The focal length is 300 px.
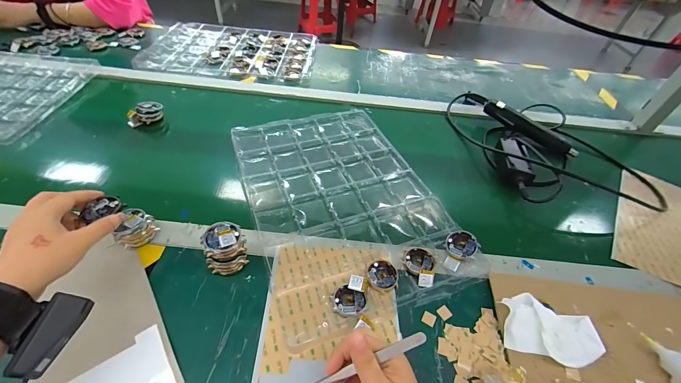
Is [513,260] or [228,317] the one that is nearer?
[228,317]

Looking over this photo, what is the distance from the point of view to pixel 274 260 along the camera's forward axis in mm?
427

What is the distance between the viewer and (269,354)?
34.5 cm

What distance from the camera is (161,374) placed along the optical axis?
323 millimetres

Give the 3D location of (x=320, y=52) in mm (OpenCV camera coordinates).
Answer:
(-63, -425, 919)

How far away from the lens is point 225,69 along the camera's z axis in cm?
78.5

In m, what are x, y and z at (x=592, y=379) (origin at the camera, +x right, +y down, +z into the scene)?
(0.284, 0.212, 0.339)

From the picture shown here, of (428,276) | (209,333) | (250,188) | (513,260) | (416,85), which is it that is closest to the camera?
(209,333)

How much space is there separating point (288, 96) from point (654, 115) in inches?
34.85

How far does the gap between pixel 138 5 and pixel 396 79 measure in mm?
915

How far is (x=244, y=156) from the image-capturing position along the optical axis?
57.1 cm

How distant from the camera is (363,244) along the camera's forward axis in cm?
45.5

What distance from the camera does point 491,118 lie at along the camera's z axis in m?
0.735

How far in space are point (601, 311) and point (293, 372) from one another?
422 millimetres

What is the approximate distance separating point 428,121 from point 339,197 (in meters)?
0.321

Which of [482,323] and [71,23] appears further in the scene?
[71,23]

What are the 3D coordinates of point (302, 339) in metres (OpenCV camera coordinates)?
(-0.046, 0.177, 0.360)

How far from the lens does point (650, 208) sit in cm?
56.8

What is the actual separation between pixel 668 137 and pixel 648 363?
0.696m

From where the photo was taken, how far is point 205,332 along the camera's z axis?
35.7cm

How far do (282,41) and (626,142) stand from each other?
1003mm

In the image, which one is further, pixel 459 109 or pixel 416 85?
pixel 416 85

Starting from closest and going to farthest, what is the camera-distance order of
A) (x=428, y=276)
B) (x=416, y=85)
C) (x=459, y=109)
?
(x=428, y=276) → (x=459, y=109) → (x=416, y=85)
